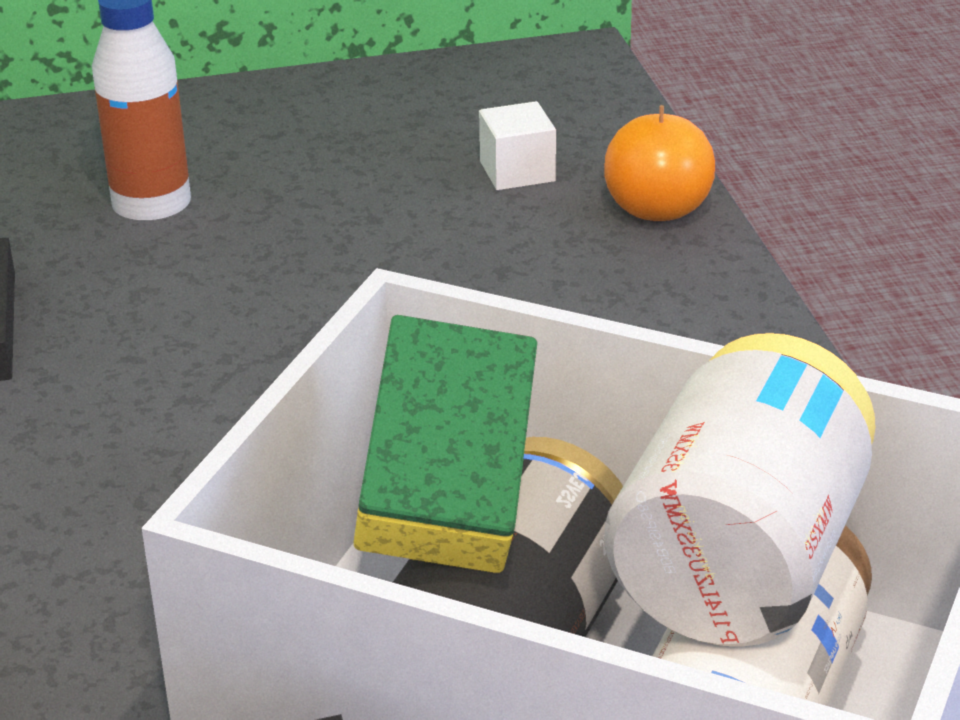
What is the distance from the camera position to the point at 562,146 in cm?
123.6

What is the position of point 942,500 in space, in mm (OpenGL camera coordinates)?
(193, -59, -824)

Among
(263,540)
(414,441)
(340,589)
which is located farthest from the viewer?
(263,540)

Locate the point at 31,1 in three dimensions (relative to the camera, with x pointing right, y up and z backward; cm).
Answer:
(-28.9, 23.1, -126.9)

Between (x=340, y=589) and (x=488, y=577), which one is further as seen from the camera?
(x=488, y=577)

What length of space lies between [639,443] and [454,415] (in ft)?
0.418

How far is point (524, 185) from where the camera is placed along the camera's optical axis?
46.99 inches

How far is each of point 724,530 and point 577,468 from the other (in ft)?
0.453

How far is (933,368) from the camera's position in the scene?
226.5cm

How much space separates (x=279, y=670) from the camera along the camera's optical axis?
2.484ft

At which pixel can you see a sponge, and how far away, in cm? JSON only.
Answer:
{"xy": [447, 444], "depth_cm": 77.0}

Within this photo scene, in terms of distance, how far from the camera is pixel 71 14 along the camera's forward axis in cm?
128.1

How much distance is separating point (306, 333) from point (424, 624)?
1.255ft

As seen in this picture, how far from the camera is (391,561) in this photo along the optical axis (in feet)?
2.974

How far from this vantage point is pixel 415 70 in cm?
132.7

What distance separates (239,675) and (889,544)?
0.285 metres

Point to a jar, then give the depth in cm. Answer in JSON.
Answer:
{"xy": [744, 491], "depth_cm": 70.7}

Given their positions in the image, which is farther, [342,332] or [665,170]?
[665,170]

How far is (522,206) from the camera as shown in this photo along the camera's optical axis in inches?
46.28
